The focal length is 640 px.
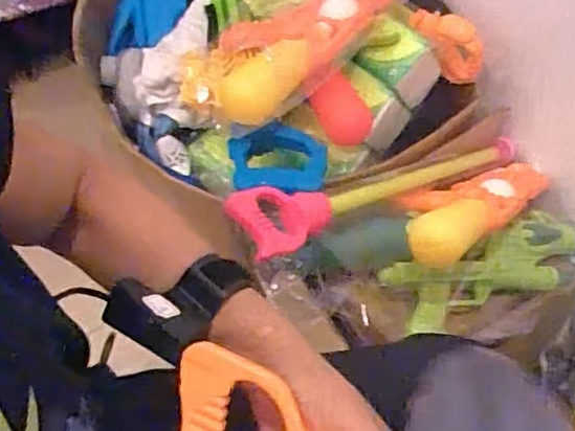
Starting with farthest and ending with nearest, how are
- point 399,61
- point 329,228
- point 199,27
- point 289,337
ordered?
point 199,27 → point 399,61 → point 329,228 → point 289,337

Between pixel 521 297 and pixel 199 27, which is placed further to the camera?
pixel 199 27

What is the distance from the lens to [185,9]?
1.067 m

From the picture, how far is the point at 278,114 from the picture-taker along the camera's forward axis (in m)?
0.844

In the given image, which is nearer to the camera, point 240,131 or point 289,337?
point 289,337

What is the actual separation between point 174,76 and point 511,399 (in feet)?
2.412

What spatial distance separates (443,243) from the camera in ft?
2.517

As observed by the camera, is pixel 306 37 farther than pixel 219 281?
Yes

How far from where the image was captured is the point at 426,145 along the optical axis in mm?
927

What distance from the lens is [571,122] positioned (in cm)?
103.4

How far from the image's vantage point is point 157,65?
971 millimetres

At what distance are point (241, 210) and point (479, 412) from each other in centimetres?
44.3

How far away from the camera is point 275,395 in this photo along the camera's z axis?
37.0 centimetres

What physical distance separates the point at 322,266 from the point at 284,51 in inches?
10.81

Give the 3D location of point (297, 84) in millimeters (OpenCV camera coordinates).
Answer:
(13, -167, 819)

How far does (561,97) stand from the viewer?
101.1 centimetres

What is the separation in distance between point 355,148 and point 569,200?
0.450 m

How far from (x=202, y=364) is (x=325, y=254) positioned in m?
0.444

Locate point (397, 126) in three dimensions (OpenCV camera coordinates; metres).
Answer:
(0.162, -0.132, 0.942)

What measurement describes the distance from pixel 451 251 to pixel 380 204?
126 mm

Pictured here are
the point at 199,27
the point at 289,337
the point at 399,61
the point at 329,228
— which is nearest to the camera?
the point at 289,337

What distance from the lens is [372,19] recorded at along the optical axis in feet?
2.820

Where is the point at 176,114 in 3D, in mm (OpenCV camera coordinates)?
(-169, -154, 987)
